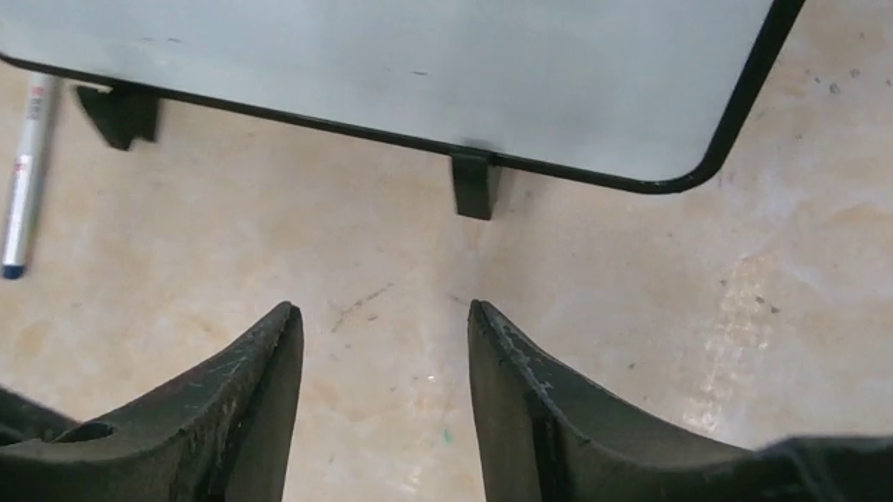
<question>Sorting detections by x descending, would the marker seen at x=34, y=119 come before or after an object sitting exactly at the image centre?</question>
<answer>After</answer>
<question>Splitting the photo into two halves along a vertical line through the gripper, is the marker seen at x=34, y=119 missing from the left or right part?</question>
<answer>Right</answer>
